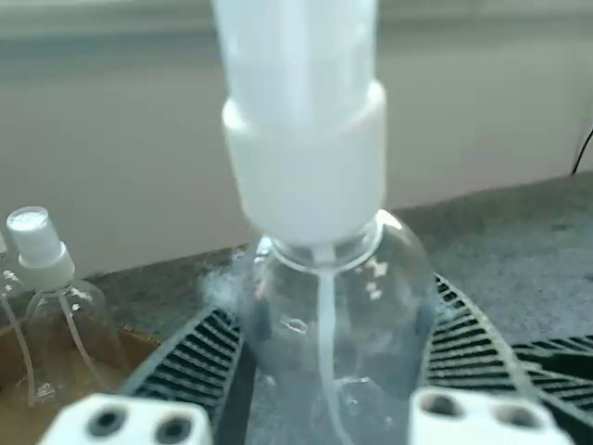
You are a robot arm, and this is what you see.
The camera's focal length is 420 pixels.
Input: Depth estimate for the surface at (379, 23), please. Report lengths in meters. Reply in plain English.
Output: Along the camera's viewing axis, the surface at (379, 23) is 0.440 m out.
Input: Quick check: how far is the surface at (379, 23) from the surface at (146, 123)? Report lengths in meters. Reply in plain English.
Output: The real-world distance between the surface at (379, 23) and the surface at (146, 123) is approximately 0.260 m.
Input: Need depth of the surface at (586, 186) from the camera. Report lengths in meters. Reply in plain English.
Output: Along the camera's viewing axis, the surface at (586, 186) is 0.636 m out.
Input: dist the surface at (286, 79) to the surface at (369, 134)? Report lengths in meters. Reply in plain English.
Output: The 3D distance between the surface at (286, 79) and the surface at (369, 134) comes to 0.016 m.
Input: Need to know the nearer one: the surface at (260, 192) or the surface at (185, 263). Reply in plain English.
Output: Between the surface at (260, 192) and the surface at (185, 263), the lens is nearest to the surface at (260, 192).
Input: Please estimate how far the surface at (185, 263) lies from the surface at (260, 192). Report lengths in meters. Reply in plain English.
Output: The straight-line distance between the surface at (185, 263) and the surface at (260, 192) is 0.410 m.
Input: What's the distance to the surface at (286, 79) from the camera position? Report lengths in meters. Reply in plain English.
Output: In camera coordinates, the surface at (286, 79) has a depth of 0.059 m.
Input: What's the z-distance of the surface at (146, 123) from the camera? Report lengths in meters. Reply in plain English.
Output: The scene depth at the surface at (146, 123) is 0.406 m.
